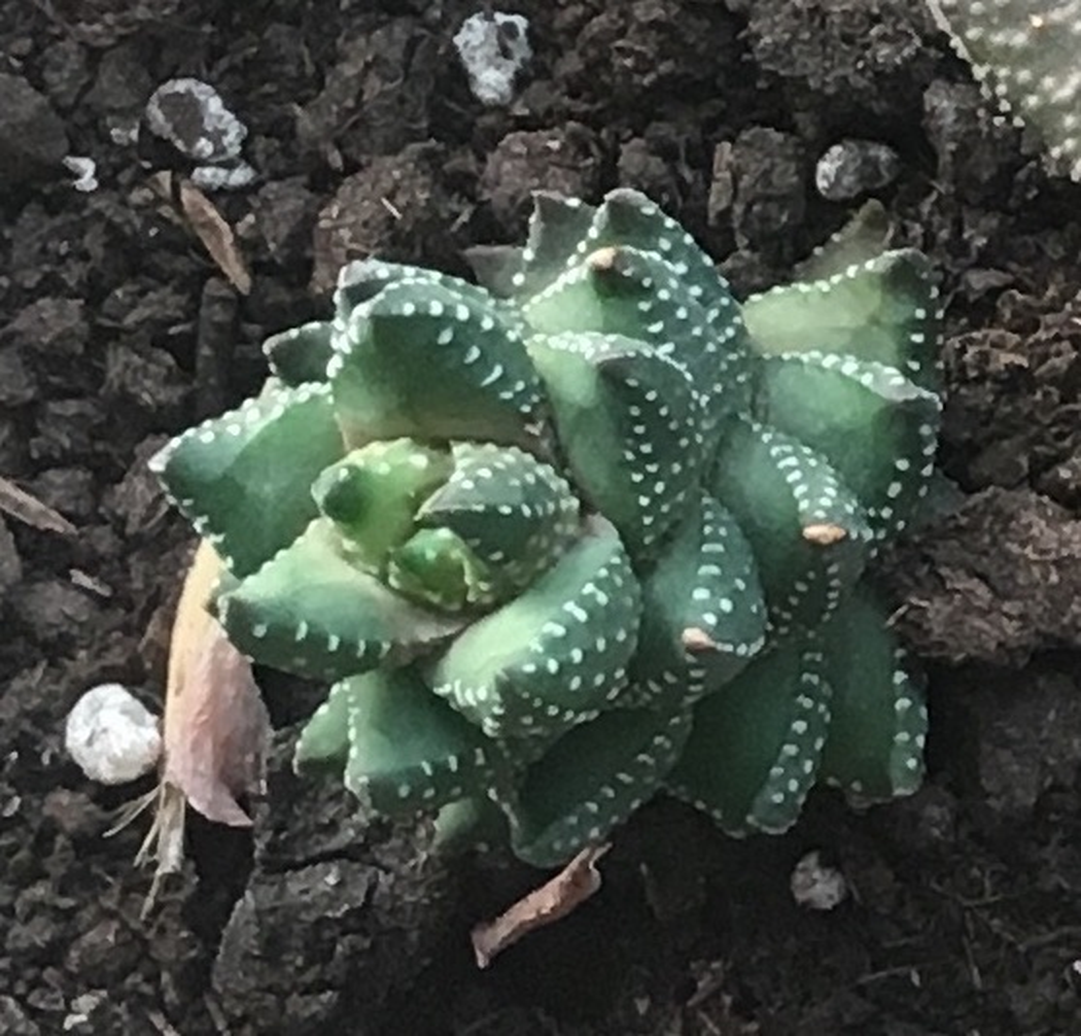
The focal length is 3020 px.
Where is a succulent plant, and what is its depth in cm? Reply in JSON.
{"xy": [584, 529], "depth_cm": 17.0}
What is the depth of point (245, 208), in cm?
22.0
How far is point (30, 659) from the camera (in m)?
0.218
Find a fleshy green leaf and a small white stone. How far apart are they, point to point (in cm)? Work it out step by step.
Fleshy green leaf: pixel (325, 613), depth ≈ 16.5 cm
Small white stone: pixel (113, 735), depth ≈ 21.2 cm
Gap across the image ≈ 2.1 cm
Depth gap = 21.2 − 16.5 = 4.7 cm
Straight-line distance = √(gap across the image² + depth gap²) = √(2.1² + 4.7²) = 5.1 cm
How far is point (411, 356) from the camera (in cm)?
16.5
